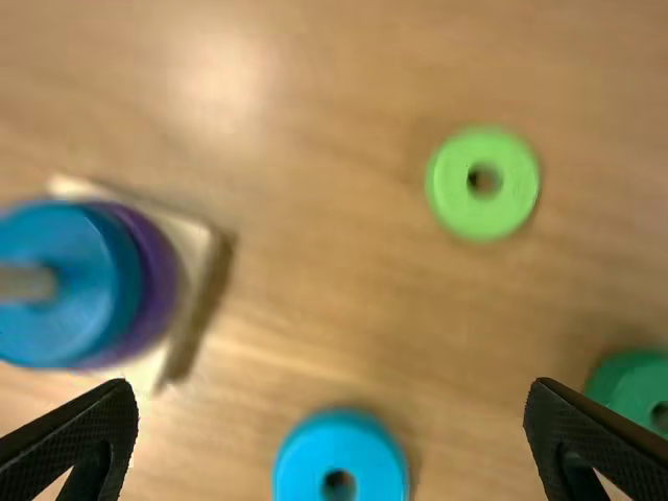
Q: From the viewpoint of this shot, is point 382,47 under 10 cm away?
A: No.
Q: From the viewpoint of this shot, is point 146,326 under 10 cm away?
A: No.
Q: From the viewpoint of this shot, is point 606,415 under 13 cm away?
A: Yes.
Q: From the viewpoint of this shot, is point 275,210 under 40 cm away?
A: Yes.
